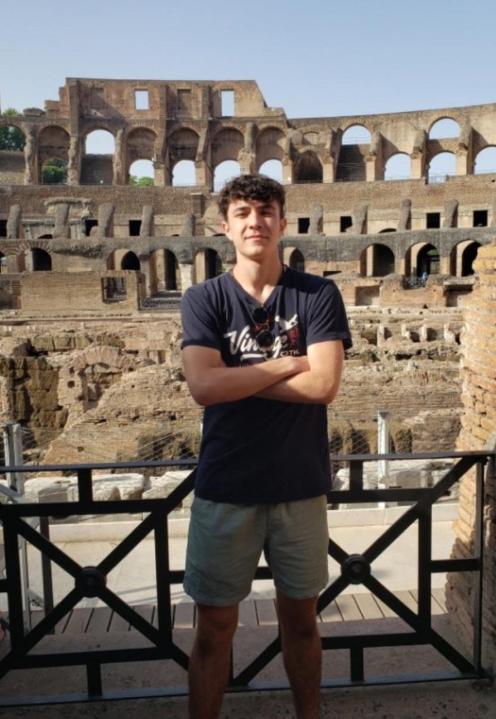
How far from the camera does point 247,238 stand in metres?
2.22

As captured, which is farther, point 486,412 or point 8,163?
point 8,163

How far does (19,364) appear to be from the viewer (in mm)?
13893

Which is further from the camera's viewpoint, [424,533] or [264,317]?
[424,533]

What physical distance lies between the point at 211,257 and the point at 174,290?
3.43m

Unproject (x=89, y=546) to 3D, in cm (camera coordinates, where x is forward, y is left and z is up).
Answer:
(532, 138, -163)

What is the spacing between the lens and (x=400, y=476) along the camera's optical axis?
624 centimetres

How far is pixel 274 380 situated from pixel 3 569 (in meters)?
3.93

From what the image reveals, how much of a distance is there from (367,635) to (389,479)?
140 inches

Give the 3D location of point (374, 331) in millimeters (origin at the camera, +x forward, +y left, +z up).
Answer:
(20178, -4189, 940)

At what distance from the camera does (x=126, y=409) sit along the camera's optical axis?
924 cm

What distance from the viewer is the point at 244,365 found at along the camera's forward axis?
214 cm

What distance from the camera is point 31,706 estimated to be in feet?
8.66

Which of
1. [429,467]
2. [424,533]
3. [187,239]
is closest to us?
[424,533]

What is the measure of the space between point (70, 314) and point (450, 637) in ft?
84.6

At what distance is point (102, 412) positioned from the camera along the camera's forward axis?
30.2 feet

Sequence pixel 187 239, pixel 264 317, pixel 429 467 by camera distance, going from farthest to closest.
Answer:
pixel 187 239 > pixel 429 467 > pixel 264 317

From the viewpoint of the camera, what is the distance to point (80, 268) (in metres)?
31.2

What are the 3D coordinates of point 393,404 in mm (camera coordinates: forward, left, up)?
(9228, -2202, -684)

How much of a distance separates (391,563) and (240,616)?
5.30 feet

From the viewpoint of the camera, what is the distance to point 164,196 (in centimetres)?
3766

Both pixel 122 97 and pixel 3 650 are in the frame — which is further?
pixel 122 97

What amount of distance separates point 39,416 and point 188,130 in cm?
3594
